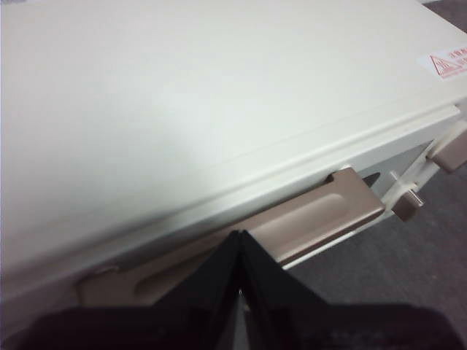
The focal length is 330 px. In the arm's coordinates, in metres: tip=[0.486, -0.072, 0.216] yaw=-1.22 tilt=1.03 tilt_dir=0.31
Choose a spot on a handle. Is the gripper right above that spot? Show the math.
Handle: pixel (314, 219)
Going straight down, the gripper lands at: (241, 255)
Offset right in the picture ≈ 0.030 m
Offset up in the picture ≈ 0.019 m
Picture right, in the arm's axes = (cos(yaw), sin(yaw)) = (cos(-1.22), sin(-1.22)) = (0.344, -0.939)
Picture up, in the arm's axes = (-sin(yaw), cos(yaw)) = (0.939, 0.344)
Move = offset right × picture right + offset up × picture up = 0.030 × (0.344, -0.939) + 0.019 × (0.939, 0.344) = (0.028, -0.022) m
Goal = tip + move = (0.486, -0.072) + (0.028, -0.022) = (0.514, -0.094) m
Distance to move = √(0.028² + (-0.022)²) = 0.036 m
Lined up (within 0.02 m)? 0.036 ≥ 0.02, so no
